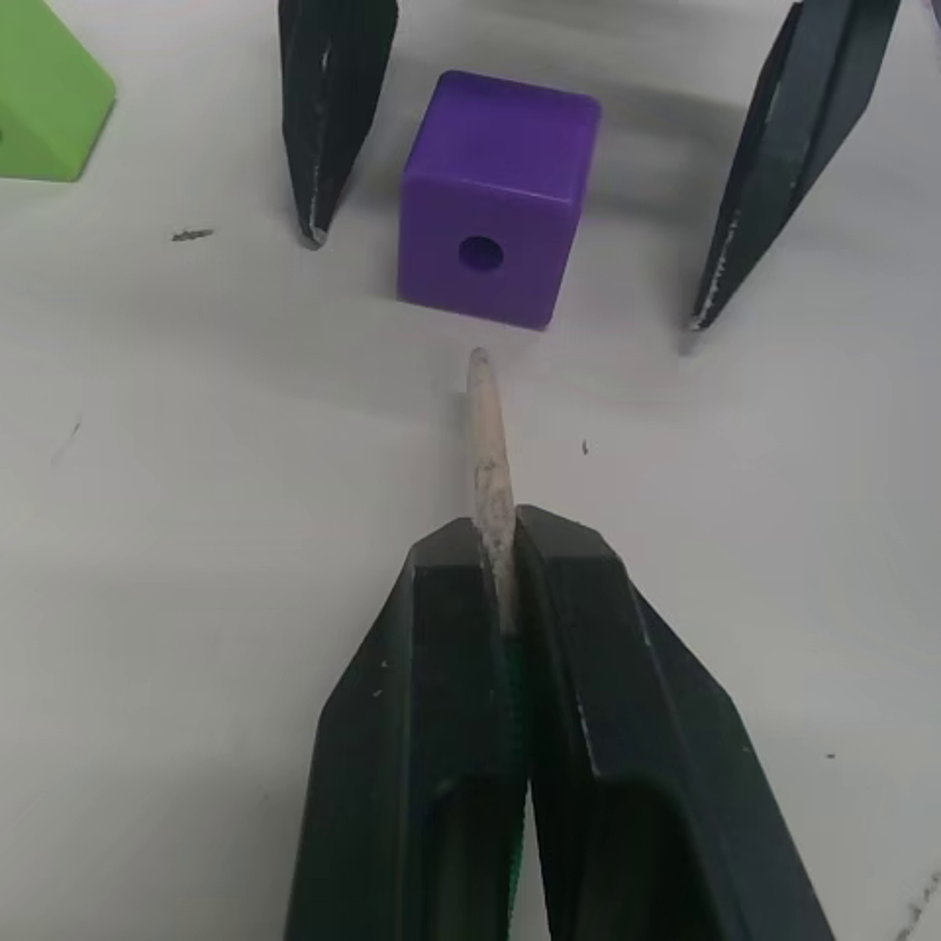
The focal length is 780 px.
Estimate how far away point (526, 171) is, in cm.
11.5
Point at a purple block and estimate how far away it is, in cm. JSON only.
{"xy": [500, 191], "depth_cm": 11.3}
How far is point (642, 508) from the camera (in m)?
0.113
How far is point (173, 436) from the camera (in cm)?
11.7
